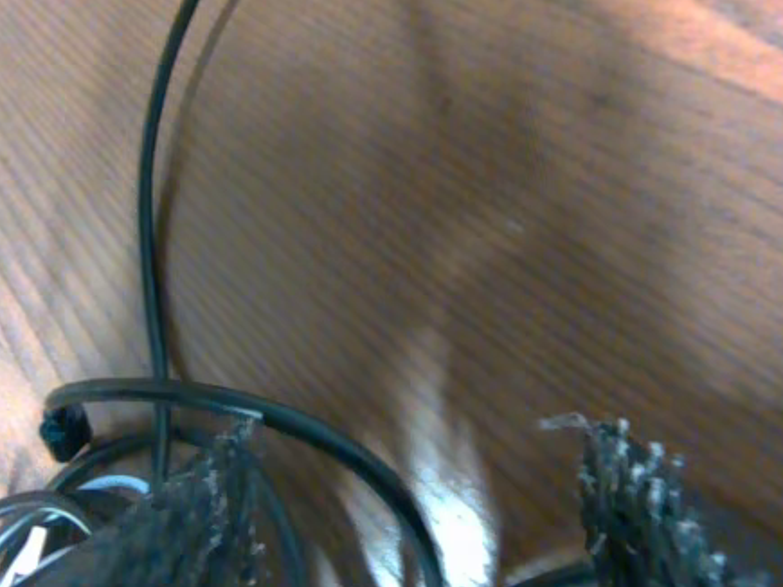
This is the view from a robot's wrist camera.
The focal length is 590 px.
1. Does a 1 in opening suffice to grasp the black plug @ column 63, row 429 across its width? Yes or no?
Yes
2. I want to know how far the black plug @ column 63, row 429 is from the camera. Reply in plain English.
Around 6.6 in.
